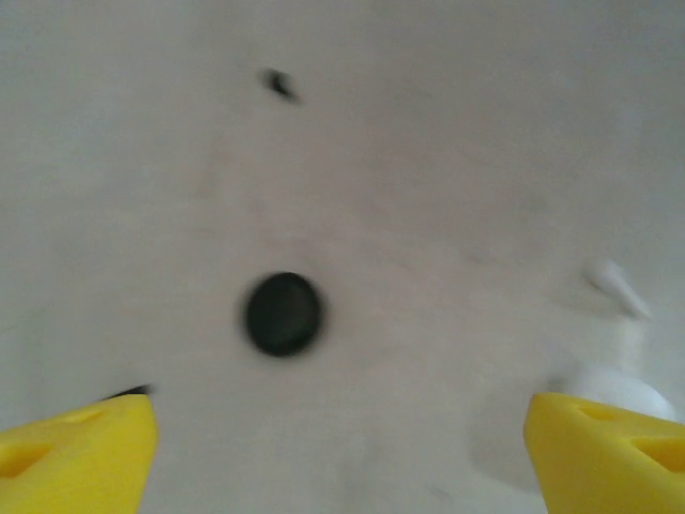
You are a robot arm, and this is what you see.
Q1. What distance separates the black case seen at x=283, y=313 from the camera?
[A] 2.8 cm
[B] 23.1 cm
[C] 5.7 cm
[D] 11.4 cm
A1. [B] 23.1 cm

Q2. is the camera less than 20 cm away from the surface at x=330, y=274
[A] Yes
[B] No
A2. [B] No

Q3. In this picture, how far from the camera is the surface at x=605, y=118?
[A] 27.5 cm
[B] 13.7 cm
A3. [A] 27.5 cm

Q4. I'd like the distance from the camera to the surface at x=330, y=244.
[A] 26.5 cm
[B] 47.0 cm
A4. [A] 26.5 cm

